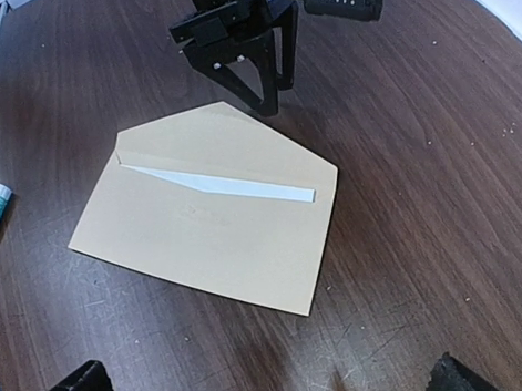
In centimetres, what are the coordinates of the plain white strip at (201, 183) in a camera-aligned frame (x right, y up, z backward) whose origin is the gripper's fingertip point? -5.8, 5.8, -23.8
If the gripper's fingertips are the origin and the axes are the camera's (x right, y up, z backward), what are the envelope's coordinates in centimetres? -4.9, 4.1, -22.7
